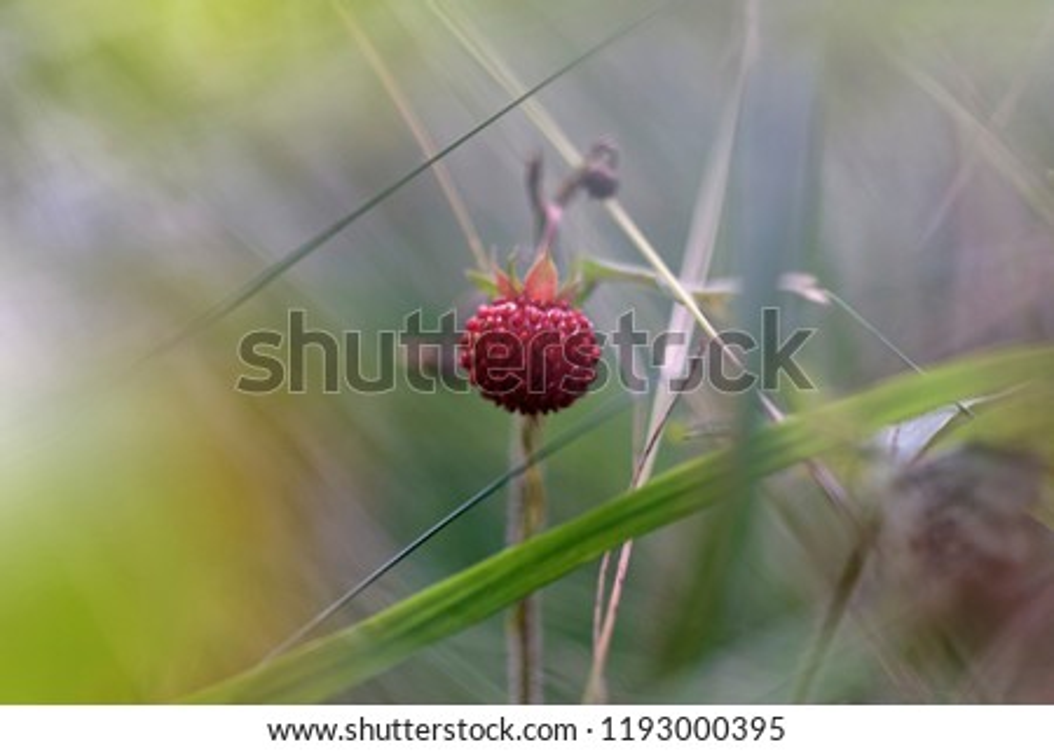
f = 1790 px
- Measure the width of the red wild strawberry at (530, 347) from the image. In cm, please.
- 1.2 centimeters
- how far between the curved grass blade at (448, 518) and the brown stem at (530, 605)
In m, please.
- 0.011 meters
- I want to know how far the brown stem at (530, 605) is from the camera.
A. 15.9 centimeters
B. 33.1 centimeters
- A.
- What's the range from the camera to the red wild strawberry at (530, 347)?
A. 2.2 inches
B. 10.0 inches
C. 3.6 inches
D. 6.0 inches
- D.
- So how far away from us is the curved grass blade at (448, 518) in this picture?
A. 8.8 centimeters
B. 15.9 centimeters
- B.
